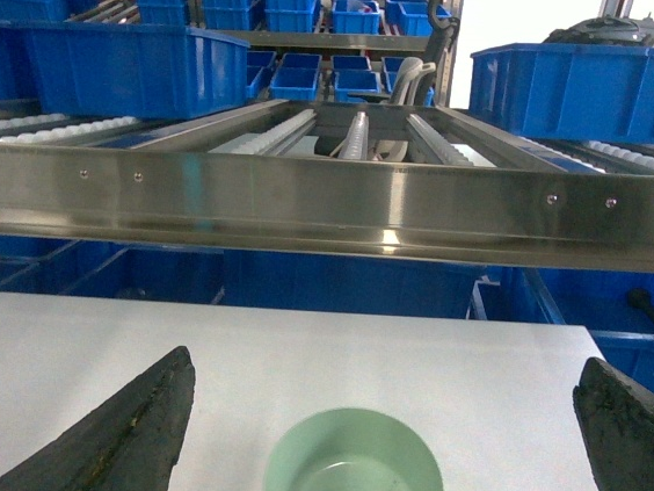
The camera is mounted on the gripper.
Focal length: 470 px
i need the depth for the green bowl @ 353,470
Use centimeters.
36
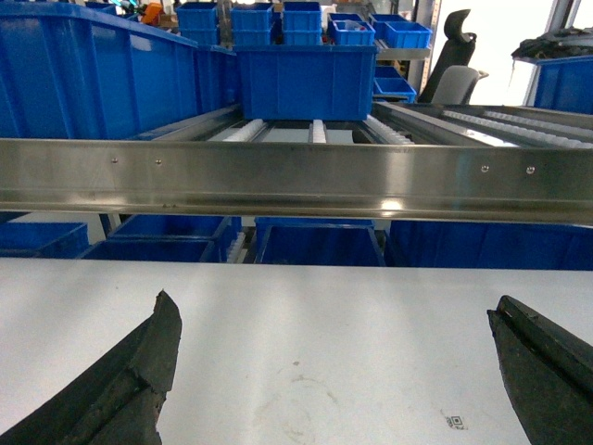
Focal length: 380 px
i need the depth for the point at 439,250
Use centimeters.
86
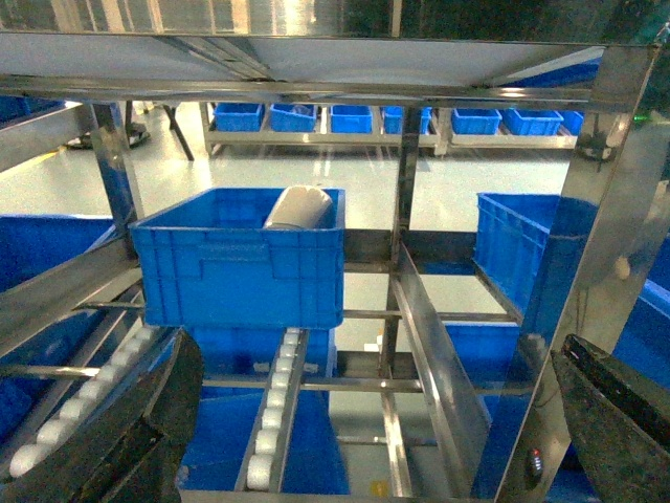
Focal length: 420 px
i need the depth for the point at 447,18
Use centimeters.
16
